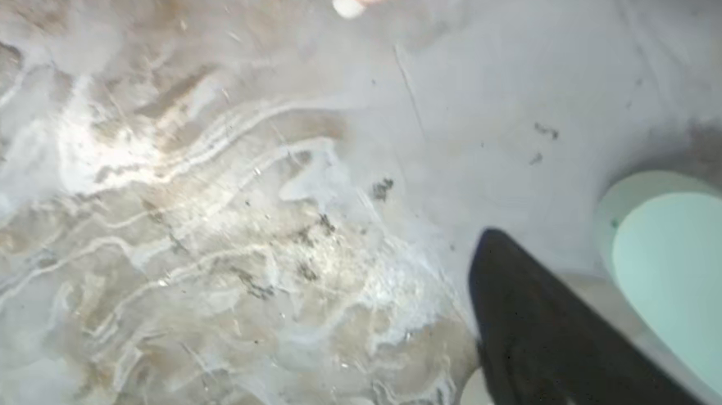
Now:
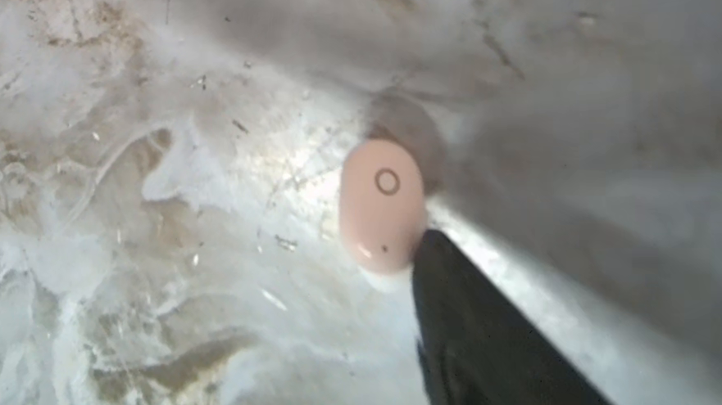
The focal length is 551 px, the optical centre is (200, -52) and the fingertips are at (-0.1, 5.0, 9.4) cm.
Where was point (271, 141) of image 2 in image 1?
out of view
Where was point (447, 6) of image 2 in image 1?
out of view
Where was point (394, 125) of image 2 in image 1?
out of view
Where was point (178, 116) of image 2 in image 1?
out of view
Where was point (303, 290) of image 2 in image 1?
[250, 28]
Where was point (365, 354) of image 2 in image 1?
[282, 57]
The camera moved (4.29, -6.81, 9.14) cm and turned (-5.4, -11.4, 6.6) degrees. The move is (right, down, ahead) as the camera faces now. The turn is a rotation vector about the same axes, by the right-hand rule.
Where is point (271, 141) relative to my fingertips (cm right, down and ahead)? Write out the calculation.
Same point in image 1: out of view, so can't triangulate
Estimated depth ≈ 12.5 cm
Right of the camera ≈ 1.6 cm
Down from the camera ≈ 4.1 cm
From the fingertips = (right, down, depth) - fingertips = (1.6, 4.1, 12.5) - (-0.1, 5.0, 9.4) = (1.7, -0.9, 3.1) cm
Between the fingers? no
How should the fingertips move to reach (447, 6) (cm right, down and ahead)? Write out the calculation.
Same point in image 1: out of view, so can't triangulate
Estimated depth ≈ 10.2 cm
Right of the camera = (x - centre x) * depth / focal length = (447 - 200) * 10.2 / 551 = 4.6 cm
Down from the camera = (y - centre y) * depth / focal length = (6 - (-52)) * 10.2 / 551 = 1.1 cm
From the fingertips = (right, down, depth) - fingertips = (4.6, 1.1, 10.2) - (-0.1, 5.0, 9.4) = (4.7, -3.9, 0.8) cm
Between the fingers? no
